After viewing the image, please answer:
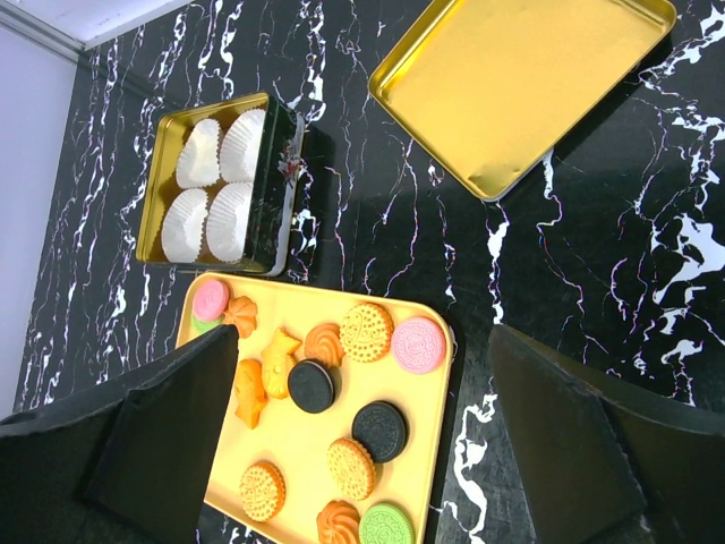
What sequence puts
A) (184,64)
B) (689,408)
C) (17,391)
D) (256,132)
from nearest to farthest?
1. (689,408)
2. (256,132)
3. (184,64)
4. (17,391)

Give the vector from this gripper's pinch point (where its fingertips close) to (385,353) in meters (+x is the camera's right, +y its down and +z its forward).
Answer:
(0.017, 0.042, 0.210)

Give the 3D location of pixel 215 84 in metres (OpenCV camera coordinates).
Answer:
(-0.186, -0.236, 0.540)

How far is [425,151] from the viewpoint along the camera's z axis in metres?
0.379

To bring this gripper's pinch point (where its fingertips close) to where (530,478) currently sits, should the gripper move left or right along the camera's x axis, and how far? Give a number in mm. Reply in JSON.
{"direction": "right", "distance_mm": 44}

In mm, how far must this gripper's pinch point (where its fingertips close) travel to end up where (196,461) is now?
62

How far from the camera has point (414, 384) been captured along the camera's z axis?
346mm

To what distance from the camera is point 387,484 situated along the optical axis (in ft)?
1.131

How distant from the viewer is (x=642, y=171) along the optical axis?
11.53 inches

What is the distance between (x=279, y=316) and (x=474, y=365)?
192 mm

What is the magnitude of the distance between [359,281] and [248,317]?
0.411 feet

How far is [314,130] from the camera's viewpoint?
446 mm

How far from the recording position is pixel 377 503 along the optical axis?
1.118ft

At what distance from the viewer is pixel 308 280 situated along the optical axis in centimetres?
41.9

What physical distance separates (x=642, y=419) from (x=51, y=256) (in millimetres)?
812

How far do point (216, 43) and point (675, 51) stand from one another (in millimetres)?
493

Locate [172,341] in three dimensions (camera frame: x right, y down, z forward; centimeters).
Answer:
(-22.2, 7.4, 50.5)

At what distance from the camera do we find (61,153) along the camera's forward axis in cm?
72.0

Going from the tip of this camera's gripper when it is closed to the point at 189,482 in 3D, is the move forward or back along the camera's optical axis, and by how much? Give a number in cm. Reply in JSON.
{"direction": "back", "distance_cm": 4.1}

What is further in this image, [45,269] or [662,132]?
[45,269]

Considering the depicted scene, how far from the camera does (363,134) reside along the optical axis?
0.415m

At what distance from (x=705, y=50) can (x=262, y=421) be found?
44.7 centimetres

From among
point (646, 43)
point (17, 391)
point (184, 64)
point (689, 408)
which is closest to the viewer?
point (689, 408)

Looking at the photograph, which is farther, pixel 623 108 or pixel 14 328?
pixel 14 328

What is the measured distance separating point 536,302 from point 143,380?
0.907 feet

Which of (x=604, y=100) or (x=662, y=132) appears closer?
(x=662, y=132)

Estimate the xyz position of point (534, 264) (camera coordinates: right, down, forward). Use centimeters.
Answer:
(12.0, -0.9, 31.9)
